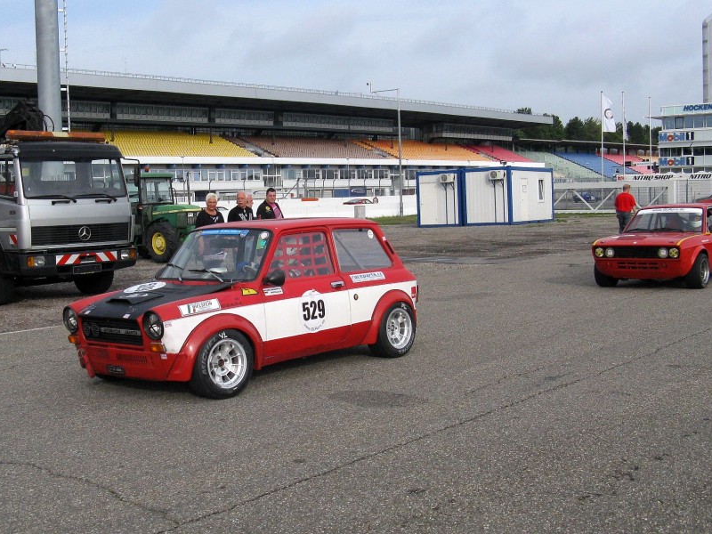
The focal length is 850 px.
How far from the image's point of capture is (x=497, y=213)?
1663 inches

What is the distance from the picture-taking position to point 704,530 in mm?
4147

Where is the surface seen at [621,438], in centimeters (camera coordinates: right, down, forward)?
(177, 114, 565)

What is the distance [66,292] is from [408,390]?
36.9 feet

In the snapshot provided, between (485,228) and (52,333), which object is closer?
(52,333)

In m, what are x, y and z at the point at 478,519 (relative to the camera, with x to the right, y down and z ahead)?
(0.63, 1.29, 4.35)

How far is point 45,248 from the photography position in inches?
566

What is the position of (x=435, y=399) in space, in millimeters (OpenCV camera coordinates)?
(649, 1076, 6918)

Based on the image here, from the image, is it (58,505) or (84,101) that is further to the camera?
(84,101)

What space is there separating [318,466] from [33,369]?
474 cm

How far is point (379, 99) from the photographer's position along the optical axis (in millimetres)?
77598

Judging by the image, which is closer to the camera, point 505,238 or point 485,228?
point 505,238

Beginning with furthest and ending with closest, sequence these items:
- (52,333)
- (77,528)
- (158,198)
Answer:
1. (158,198)
2. (52,333)
3. (77,528)

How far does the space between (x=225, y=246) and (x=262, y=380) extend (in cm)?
129

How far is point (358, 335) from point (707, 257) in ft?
26.2

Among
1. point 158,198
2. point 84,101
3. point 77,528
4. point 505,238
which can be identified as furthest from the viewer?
point 84,101

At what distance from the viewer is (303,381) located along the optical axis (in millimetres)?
7788

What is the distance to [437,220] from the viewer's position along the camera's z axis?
44.1 m

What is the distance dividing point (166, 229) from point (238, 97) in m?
46.6

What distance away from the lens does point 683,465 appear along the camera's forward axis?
5072mm

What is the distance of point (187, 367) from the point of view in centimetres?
689

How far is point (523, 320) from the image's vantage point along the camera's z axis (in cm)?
1101

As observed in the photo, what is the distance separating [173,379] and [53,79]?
19.5 m
